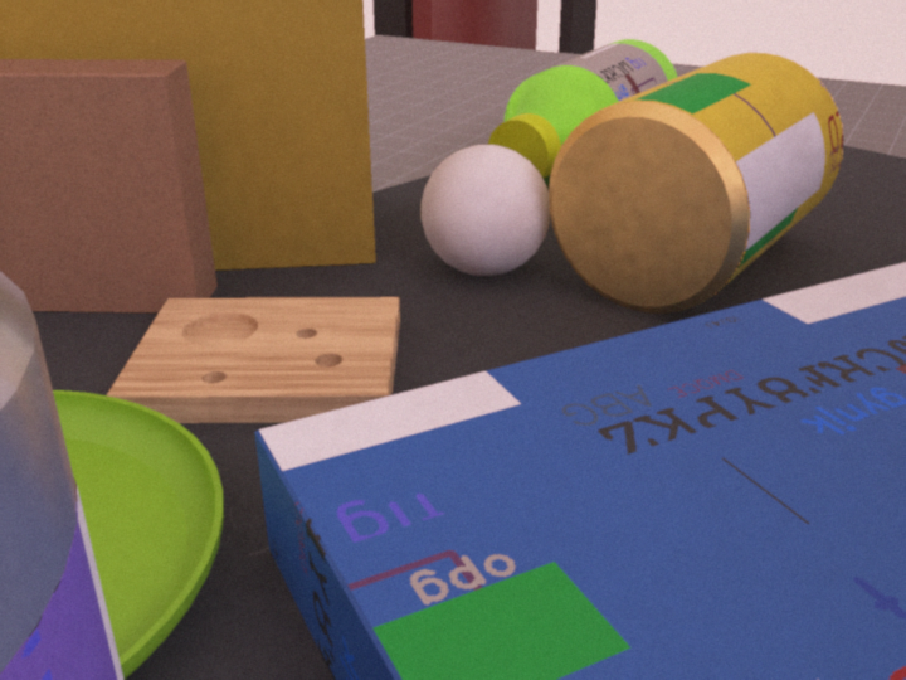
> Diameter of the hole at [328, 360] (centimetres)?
Approximately 0.9 centimeters.
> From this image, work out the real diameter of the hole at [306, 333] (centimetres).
Approximately 0.7 centimeters.
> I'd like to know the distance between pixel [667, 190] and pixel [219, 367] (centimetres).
Approximately 15.3 centimeters.
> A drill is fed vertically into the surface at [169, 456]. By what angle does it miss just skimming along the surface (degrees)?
Approximately 53 degrees.
